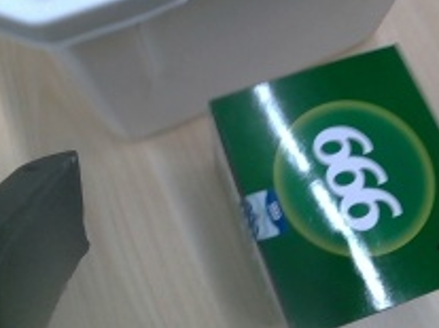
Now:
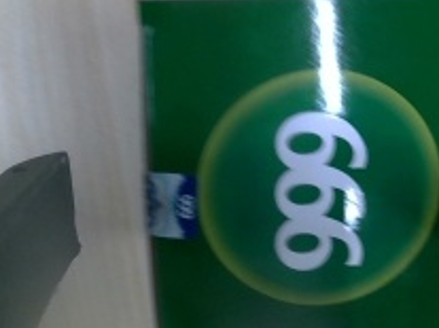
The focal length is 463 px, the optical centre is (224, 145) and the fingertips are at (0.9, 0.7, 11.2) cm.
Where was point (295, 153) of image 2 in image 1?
[329, 154]
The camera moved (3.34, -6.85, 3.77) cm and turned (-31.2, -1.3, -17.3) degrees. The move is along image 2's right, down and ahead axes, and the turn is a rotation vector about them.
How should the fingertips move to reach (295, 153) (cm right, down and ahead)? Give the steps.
Match in image 1: (329, 154)
Lens distortion: small
Without the rotation = (329, 154) rotated by (31.2, 1.3, 17.3) degrees = (388, -79)
Shift in y = -79 - 153 = -232 px
Pixels from centre = -79 - 145 = -224 px
Depth = (focal length * move down - pixels from centre * move ahead) / shift = (463 * (-6.85) - (-224) * 3.77) / (-232) = (-3171.55 - (-844.48)) / (-232) = -2327.07 / (-232) = 10.0 cm
Right of the camera = (x - centre x) * depth / focal length = (295 - 224) * 10.0 / 463 = 1.5 cm
Down from the camera = (y - centre y) * depth / focal length = (153 - 145) * 10.0 / 463 = 0.2 cm
Offset = (right, down, depth) - fingertips = (1.5, 0.2, 10.0) - (0.9, 0.7, 11.2) = (0.6, -0.5, -1.2) cm
Would the fingertips close on that exact spot? yes
